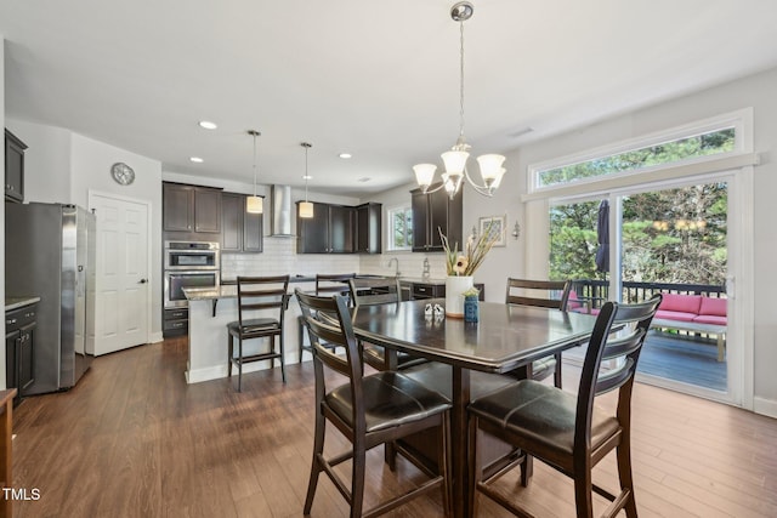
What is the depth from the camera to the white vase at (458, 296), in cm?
188.2
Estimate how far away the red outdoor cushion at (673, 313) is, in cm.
321.1
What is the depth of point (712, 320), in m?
2.980
